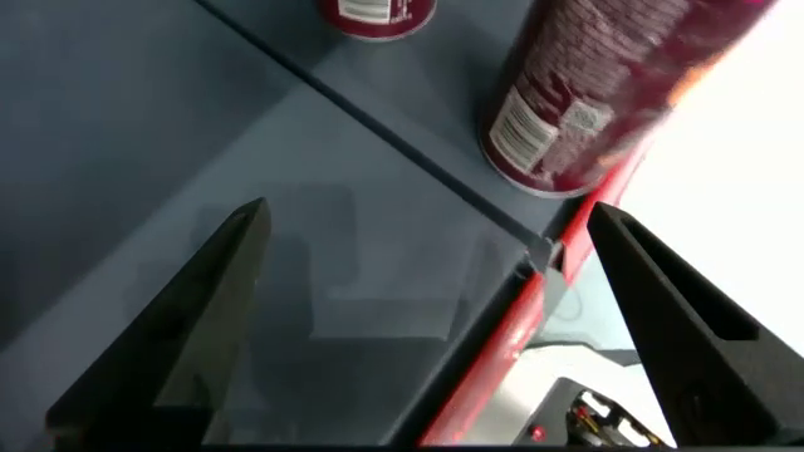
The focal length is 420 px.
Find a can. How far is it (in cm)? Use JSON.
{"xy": [378, 20], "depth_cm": 20.3}
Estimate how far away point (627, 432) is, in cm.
88.6
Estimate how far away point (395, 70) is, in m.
0.213
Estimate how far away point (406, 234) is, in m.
0.183
